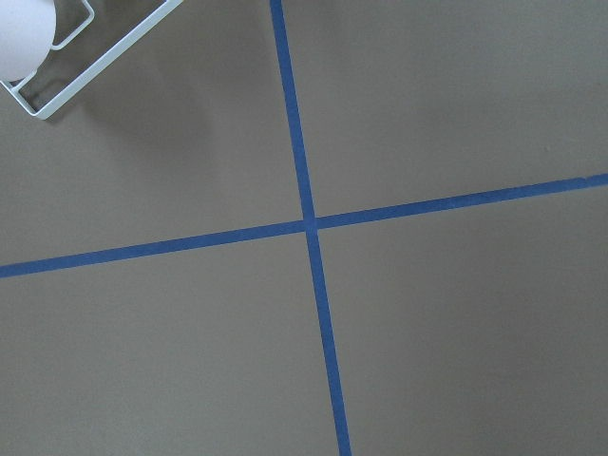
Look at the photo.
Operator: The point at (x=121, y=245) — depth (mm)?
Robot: 368 millimetres
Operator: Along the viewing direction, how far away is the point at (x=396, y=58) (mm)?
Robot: 368 millimetres
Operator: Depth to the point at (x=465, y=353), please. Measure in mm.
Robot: 374 millimetres
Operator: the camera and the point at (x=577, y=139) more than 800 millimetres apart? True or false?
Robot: false
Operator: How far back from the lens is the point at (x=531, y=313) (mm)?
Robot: 374 millimetres
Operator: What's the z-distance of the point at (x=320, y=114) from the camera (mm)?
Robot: 368 millimetres
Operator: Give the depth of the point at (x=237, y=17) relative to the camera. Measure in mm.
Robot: 365 millimetres
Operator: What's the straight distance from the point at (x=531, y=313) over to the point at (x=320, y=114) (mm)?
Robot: 245 millimetres
